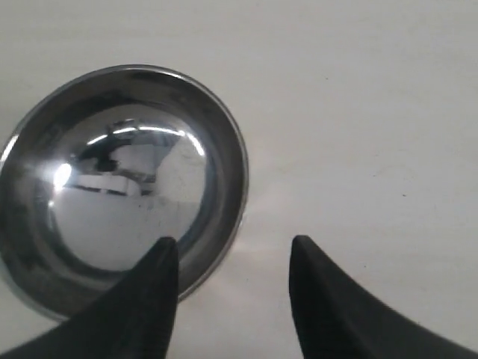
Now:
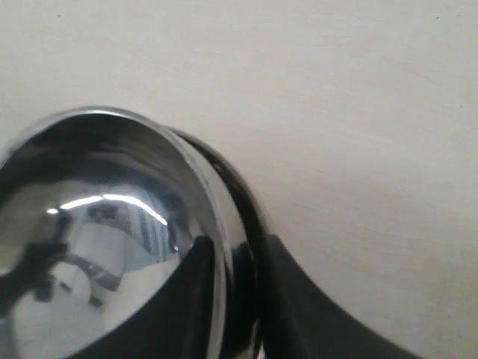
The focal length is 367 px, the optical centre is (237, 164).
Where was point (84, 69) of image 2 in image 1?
out of view
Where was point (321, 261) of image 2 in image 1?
out of view
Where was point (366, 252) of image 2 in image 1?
out of view
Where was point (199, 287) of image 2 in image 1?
on the gripper
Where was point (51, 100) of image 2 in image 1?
out of view
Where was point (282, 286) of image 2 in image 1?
on the gripper
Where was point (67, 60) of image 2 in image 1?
out of view
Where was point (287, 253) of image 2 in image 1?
on the gripper
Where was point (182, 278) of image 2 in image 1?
on the gripper
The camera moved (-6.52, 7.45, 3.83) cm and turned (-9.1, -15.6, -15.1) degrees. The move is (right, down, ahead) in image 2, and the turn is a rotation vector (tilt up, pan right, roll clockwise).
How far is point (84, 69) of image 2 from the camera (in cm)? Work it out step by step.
In image 1: out of view, so can't triangulate
Estimated depth ~ 26.4 cm
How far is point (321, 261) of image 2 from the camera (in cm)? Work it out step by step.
In image 1: out of view, so can't triangulate
Estimated depth ~ 20.1 cm
